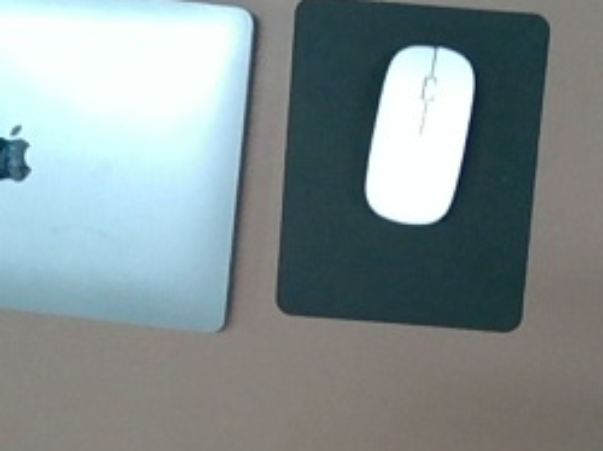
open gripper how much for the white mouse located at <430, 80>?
5.8 centimetres
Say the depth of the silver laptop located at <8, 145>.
60.9 centimetres
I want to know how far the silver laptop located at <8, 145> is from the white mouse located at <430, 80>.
27.8 centimetres
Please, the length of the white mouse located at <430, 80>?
11.2 centimetres
